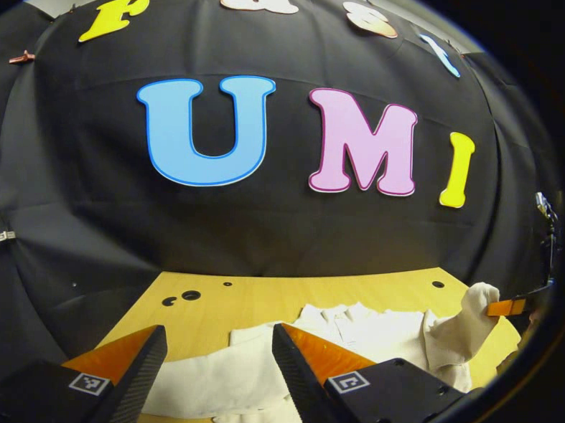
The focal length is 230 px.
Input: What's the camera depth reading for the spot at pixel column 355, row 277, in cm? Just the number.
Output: 73.7
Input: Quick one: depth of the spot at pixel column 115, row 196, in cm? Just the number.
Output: 50.4
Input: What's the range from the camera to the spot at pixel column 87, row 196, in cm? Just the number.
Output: 47.8
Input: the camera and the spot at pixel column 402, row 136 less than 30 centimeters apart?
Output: no
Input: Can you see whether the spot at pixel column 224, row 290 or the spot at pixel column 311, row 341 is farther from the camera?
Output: spot at pixel column 224, row 290
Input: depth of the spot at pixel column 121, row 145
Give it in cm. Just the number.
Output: 45.9
